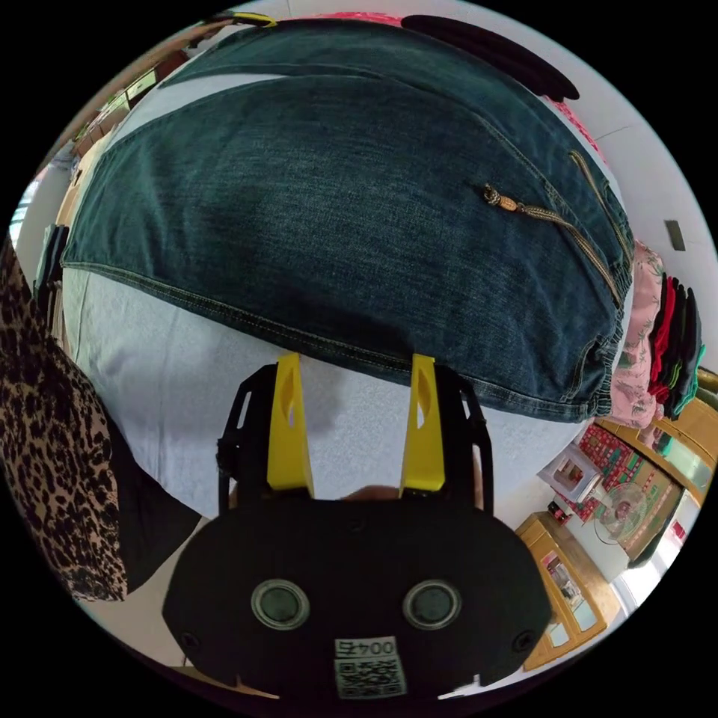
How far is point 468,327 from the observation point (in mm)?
149

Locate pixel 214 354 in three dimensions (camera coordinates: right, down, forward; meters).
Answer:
(-0.130, -0.012, 0.161)

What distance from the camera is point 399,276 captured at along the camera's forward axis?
143 millimetres

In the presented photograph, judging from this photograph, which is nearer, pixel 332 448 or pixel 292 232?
pixel 292 232

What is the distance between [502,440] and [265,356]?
25.4cm

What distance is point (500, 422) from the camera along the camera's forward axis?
0.592 ft

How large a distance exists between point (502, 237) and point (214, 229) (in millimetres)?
245

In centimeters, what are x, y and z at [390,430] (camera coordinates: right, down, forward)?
(2.9, 5.7, 18.0)

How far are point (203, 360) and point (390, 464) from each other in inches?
8.14

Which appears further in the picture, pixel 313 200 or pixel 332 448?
pixel 332 448

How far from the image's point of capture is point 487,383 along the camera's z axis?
0.158 m

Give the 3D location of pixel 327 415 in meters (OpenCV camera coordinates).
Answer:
(-0.027, 0.042, 0.177)

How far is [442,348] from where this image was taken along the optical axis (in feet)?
0.510

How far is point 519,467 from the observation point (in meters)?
0.198

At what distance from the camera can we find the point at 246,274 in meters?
0.140

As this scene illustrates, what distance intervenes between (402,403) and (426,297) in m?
0.089

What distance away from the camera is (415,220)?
131 millimetres

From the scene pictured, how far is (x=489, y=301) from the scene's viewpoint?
0.471 feet

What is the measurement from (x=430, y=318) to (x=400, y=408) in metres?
0.079

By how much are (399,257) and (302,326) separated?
90mm
